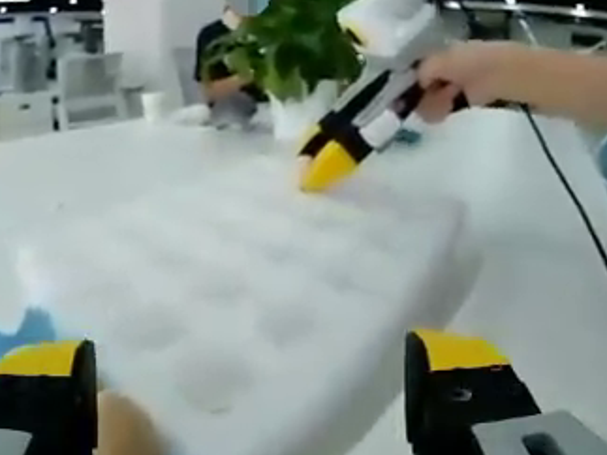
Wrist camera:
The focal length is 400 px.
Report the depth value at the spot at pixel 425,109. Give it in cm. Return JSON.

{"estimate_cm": 35.3}

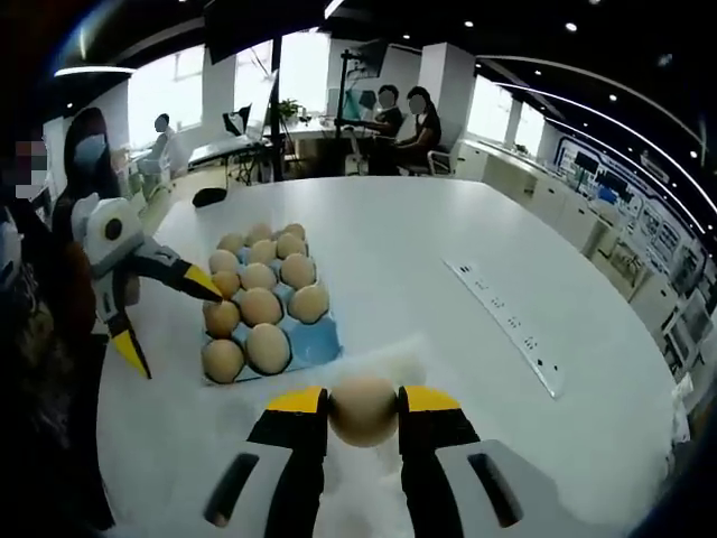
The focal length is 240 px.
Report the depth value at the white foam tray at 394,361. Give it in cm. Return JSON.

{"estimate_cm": 20.8}

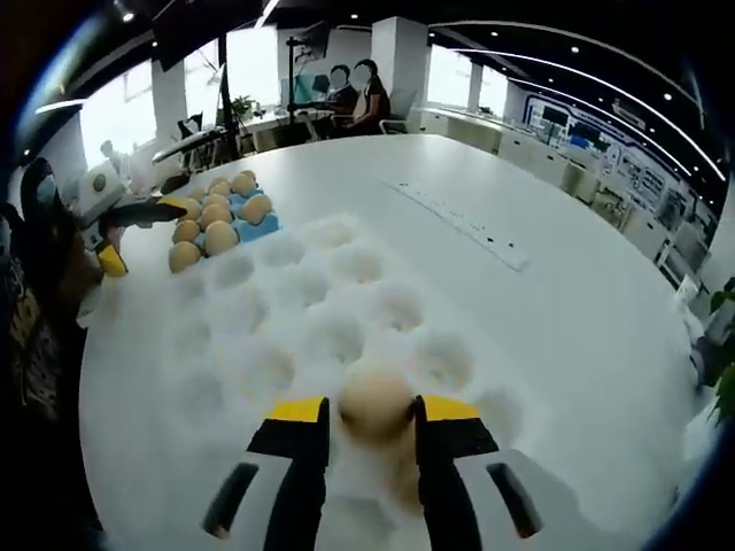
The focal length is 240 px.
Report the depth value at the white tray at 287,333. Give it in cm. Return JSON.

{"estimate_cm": 15.6}

